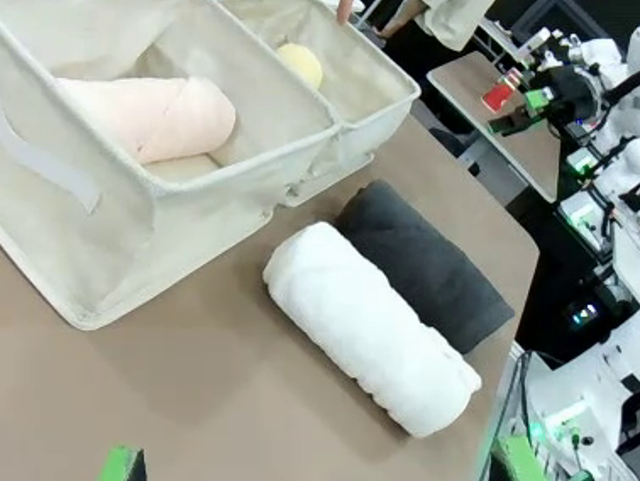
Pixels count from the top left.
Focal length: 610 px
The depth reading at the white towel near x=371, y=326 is 0.502 metres.
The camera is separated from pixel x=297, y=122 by 0.582 metres.
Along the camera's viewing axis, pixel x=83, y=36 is 0.485 metres out.
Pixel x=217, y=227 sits 0.480 metres from the camera.
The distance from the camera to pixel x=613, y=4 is 3.900 metres.
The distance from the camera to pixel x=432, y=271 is 0.641 metres.
